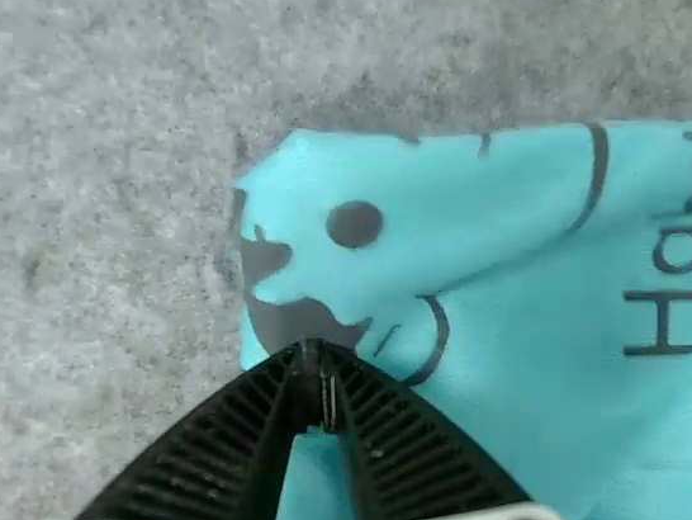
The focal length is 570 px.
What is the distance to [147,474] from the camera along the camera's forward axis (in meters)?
0.088

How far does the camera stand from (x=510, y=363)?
14.1cm

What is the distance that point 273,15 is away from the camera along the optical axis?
127 mm

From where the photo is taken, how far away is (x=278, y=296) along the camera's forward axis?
0.134 m

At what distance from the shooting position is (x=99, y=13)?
12.4cm

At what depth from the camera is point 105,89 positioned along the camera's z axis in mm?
127

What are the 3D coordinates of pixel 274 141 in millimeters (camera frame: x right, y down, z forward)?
(-17, -27, 134)

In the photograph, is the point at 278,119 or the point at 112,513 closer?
the point at 112,513

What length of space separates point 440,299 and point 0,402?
0.111 m

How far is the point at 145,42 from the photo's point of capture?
0.413 ft

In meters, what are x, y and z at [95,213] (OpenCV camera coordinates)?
(-0.058, -0.011, 0.134)

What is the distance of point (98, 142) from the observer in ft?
0.426

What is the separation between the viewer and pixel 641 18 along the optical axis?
13.6 centimetres

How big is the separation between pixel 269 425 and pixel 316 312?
3.8 centimetres

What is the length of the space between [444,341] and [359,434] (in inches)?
1.84

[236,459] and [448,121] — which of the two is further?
[448,121]

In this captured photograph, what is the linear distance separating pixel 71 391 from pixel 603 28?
0.506ft

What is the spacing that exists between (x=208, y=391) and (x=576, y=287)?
3.75 inches

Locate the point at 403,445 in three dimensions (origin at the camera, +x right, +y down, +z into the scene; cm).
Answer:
(1.0, 3.1, 9.5)

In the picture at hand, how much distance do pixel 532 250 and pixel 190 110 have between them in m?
0.087

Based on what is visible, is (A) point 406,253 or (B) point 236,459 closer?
(B) point 236,459
